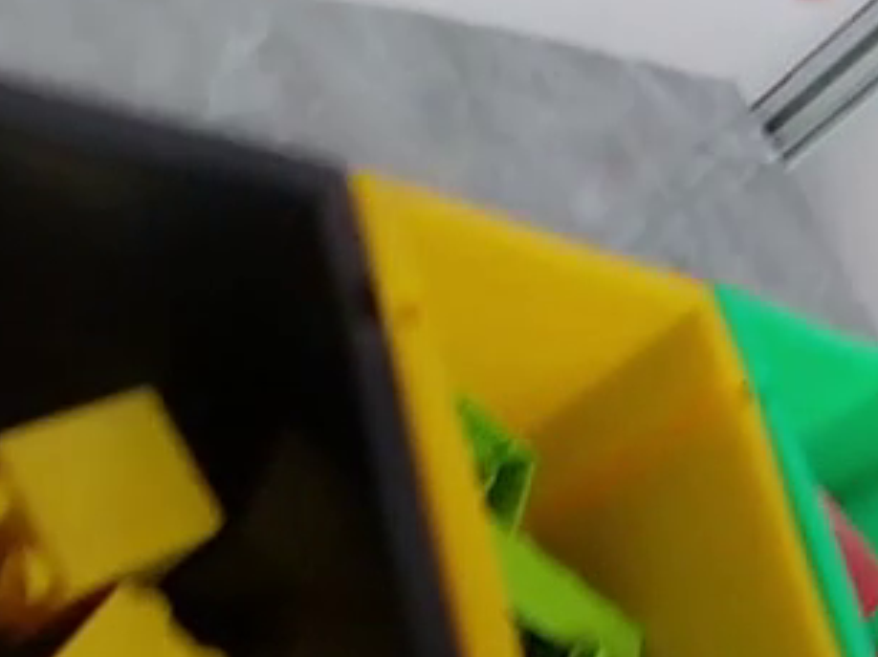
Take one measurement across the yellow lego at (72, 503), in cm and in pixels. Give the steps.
Physical size ≈ 3.4 cm
Opposite edges: (33, 422), (112, 584)
Size in the image = √((112 - 33)² + (584 - 422)²) = 180 px
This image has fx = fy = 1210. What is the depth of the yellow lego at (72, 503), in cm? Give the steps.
Depth = focal length × physical size / size in the image = 1210 × 3.4 / 180 = 22.9 cm
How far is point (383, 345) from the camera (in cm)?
21.6
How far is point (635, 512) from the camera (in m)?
0.302
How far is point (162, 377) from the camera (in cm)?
26.3
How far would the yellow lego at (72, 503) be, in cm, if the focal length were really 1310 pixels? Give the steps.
Depth = focal length × physical size / size in the image = 1310 × 3.4 / 180 = 24.7 cm
